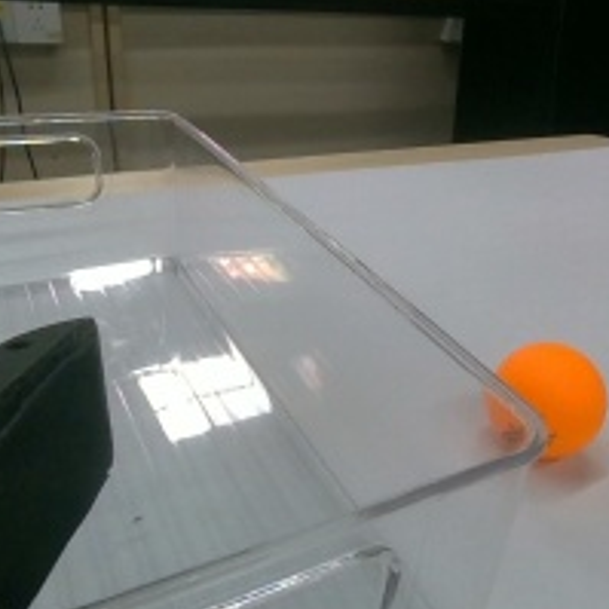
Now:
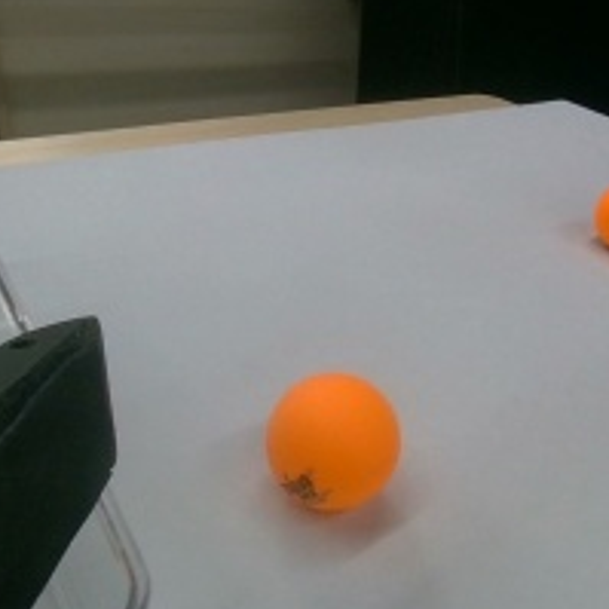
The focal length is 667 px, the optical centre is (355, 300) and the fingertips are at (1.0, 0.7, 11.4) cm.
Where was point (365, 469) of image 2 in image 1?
[582, 423]
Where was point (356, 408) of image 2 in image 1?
[573, 371]
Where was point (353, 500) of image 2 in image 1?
[567, 450]
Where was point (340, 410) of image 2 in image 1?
[561, 371]
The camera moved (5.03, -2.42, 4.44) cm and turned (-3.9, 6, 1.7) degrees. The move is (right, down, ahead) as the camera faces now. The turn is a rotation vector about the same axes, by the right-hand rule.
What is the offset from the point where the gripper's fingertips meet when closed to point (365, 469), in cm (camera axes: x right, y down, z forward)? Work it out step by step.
In image 1: (582, 423)
Lens distortion: small
With the camera's turn undone = (582, 423) rotated by (3.9, -6, -1.7) degrees = (507, 368)
Shift in x = 507 - 365 = 142 px
Pixels from centre = 507 - 355 = 152 px
Depth = (focal length · move right - pixels from centre · move ahead) / shift = (667 · 5.03 - 152 · 4.44) / 142 = (3355.01 - 674.88) / 142 = 2680.13 / 142 = 18.9 cm
Right of the camera = (x - centre x) · depth / focal length = (365 - 355) · 18.9 / 667 = 0.3 cm
Down from the camera = (y - centre y) · depth / focal length = (469 - 300) · 18.9 / 667 = 4.8 cm
Offset = (right, down, depth) - fingertips = (0.3, 4.8, 18.9) - (1.0, 0.7, 11.4) = (-0.7, 4.1, 7.5) cm
Between the fingers? no
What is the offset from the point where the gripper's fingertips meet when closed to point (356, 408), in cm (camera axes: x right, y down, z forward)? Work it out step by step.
In image 1: (573, 371)
Lens distortion: small
With the camera's turn undone = (573, 371) rotated by (3.9, -6, -1.7) degrees = (498, 319)
Shift in x = 498 - 356 = 142 px
Pixels from centre = 498 - 355 = 143 px
Depth = (focal length · move right - pixels from centre · move ahead) / shift = (667 · 5.03 - 143 · 4.44) / 142 = (3355.01 - 634.92) / 142 = 2720.09 / 142 = 19.2 cm
Right of the camera = (x - centre x) · depth / focal length = (356 - 355) · 19.2 / 667 = 0.0 cm
Down from the camera = (y - centre y) · depth / focal length = (408 - 300) · 19.2 / 667 = 3.1 cm
Offset = (right, down, depth) - fingertips = (0.0, 3.1, 19.2) - (1.0, 0.7, 11.4) = (-1.0, 2.4, 7.8) cm
Between the fingers? no
